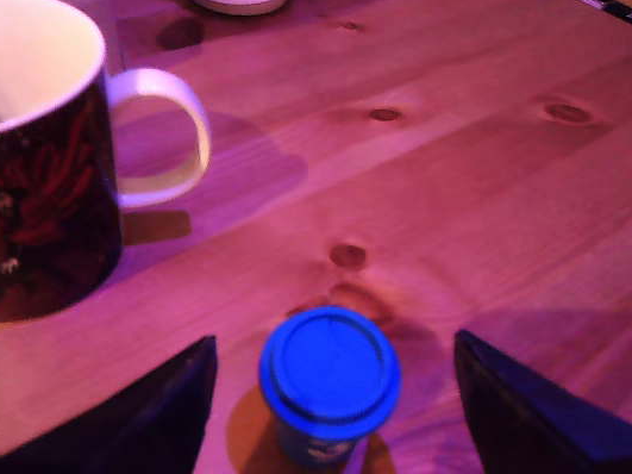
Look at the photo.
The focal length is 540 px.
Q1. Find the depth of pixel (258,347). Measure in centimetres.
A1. 18.3 centimetres

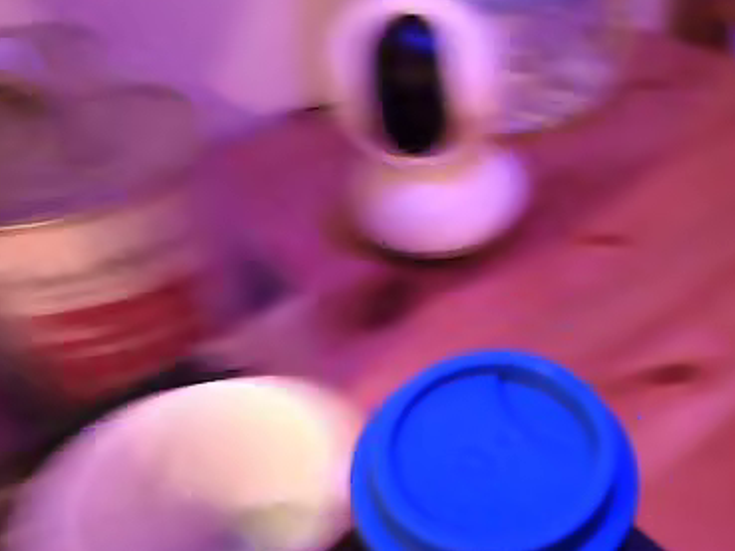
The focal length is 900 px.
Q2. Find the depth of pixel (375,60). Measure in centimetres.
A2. 38.6 centimetres

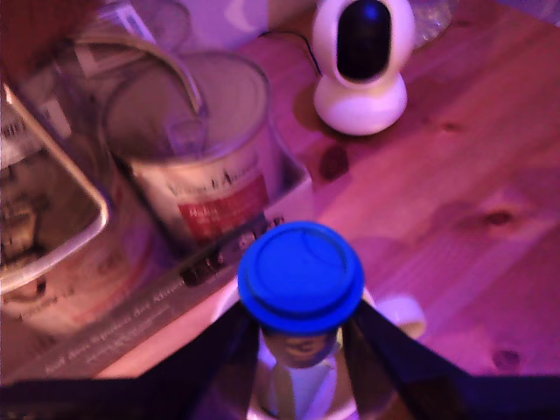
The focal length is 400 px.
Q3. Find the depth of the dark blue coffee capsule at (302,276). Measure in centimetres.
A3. 10.5 centimetres

